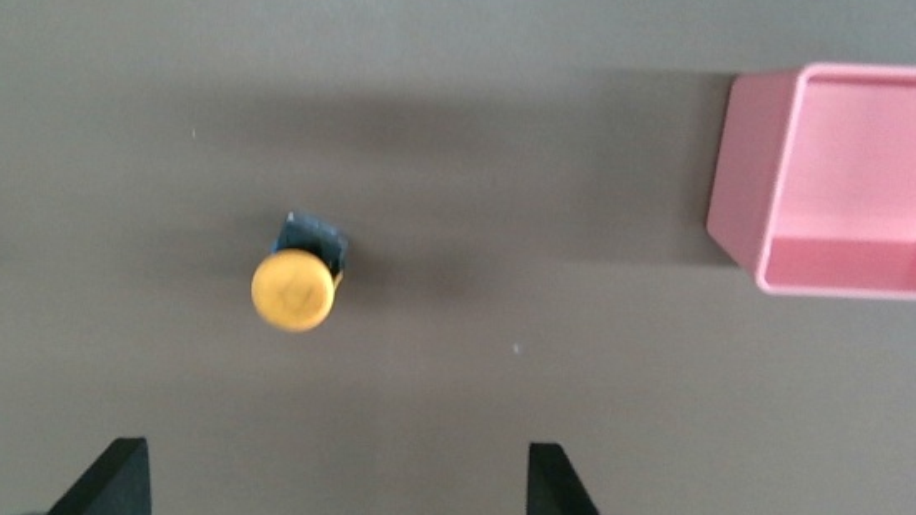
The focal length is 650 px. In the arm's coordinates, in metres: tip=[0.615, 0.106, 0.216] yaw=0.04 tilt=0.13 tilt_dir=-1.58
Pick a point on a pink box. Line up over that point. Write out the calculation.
Pink box: pixel (741, 180)
Spot straight below the gripper: (367, 235)
Error right in the image ≈ 0.197 m
Error up in the image ≈ 0.037 m
Image right, in the arm's axes = (cos(yaw), sin(yaw)) = (cos(0.04), sin(0.04)) = (0.999, 0.040)
Image up, in the arm's axes = (-sin(yaw), cos(yaw)) = (-0.040, 0.999)
Move = error right * image right + error up * image up = 0.197 * (0.999, 0.040) + 0.037 * (-0.040, 0.999) = (0.195, 0.045) m
New position = tip + move = (0.615, 0.106) + (0.195, 0.045) = (0.810, 0.151) m
Length of the move = sqrt(0.195^2 + 0.045^2) = 0.200 m
Lined up before the move (within 0.02 m)? 0.200 >= 0.02, so no
